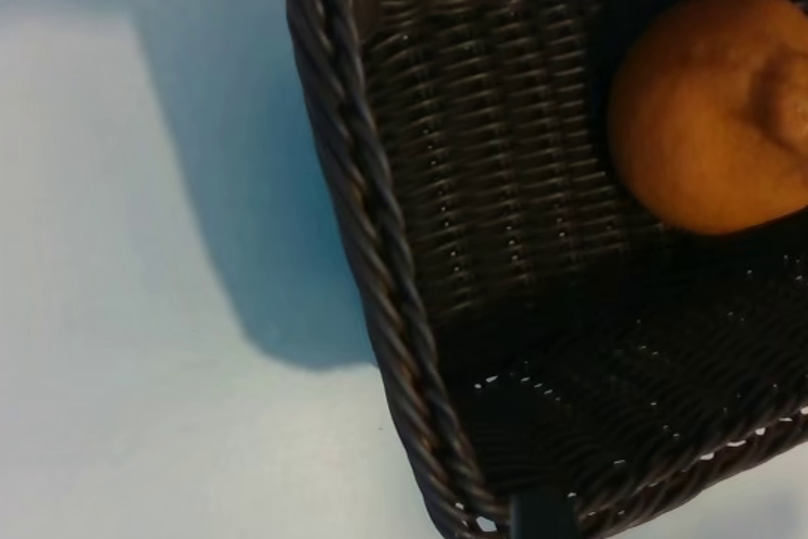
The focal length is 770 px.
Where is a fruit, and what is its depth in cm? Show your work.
Pixel: (732, 106)
Edges: (660, 17), (793, 212)
Span in pixels = sqrt((793 - 660)^2 + (212 - 17)^2) = 236 px
Actual span ≈ 9.1 cm
Distance from the camera = focal length * actual span / span in pixels = 770 * 9.1 / 236 = 29.7 cm
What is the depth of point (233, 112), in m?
0.284
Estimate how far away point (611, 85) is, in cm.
31.9
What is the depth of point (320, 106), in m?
0.202
